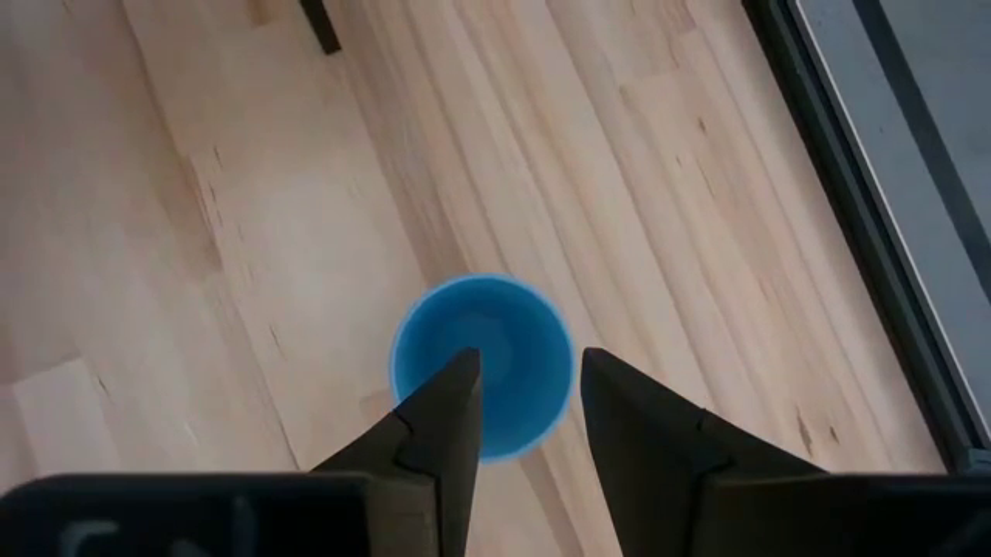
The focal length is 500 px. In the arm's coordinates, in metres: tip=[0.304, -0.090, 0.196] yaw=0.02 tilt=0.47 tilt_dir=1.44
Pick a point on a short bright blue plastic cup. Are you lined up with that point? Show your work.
Short bright blue plastic cup: at (456, 324)
Spot straight below the gripper: (483, 345)
Gap right in the picture ~ -0.017 m
Gap up in the picture ~ 0.013 m
Picture right, in the arm's axes = (cos(yaw), sin(yaw)) = (cos(0.02), sin(0.02)) = (1.000, 0.020)
Picture up, in the arm's axes = (-sin(yaw), cos(yaw)) = (-0.020, 1.000)
Move = gap right * picture right + gap up * picture up = -0.017 * (1.000, 0.020) + 0.013 * (-0.020, 1.000) = (-0.017, 0.013) m
Target = tip + move = (0.304, -0.090) + (-0.017, 0.013) = (0.287, -0.077) m
Length of the move = sqrt((-0.017)**2 + 0.013**2) = 0.021 m
Lined up (within 0.02 m)? 0.021 >= 0.02, so no
